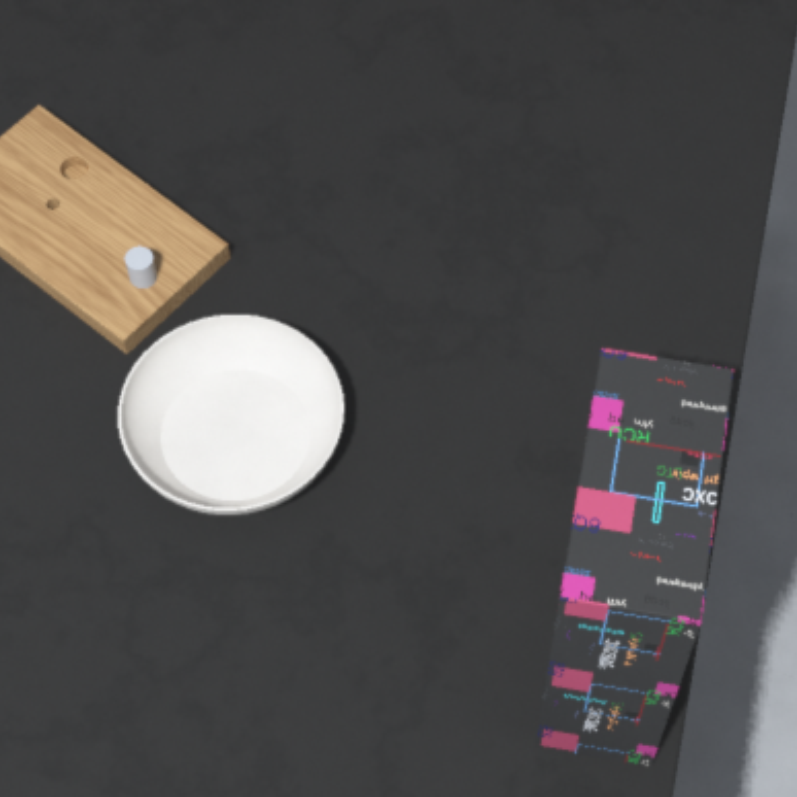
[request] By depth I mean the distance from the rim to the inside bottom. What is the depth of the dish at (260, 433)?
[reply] 2.9 centimetres
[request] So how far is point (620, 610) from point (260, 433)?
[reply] 33.2 centimetres
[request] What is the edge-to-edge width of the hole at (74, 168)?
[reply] 1.7 centimetres
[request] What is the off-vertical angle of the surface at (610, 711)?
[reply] 0 degrees
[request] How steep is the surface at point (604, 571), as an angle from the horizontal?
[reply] 0 degrees
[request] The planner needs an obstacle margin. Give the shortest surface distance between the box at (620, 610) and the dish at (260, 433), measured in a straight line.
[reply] 13.8 centimetres
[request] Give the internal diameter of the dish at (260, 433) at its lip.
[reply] 12.3 centimetres
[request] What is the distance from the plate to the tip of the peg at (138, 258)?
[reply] 2.0 centimetres
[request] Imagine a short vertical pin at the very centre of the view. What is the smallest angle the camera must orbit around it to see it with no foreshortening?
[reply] 61 degrees
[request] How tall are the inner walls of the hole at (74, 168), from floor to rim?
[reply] 0.9 centimetres
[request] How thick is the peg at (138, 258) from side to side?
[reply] 1.6 centimetres
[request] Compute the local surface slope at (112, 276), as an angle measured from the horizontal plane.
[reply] 0 degrees
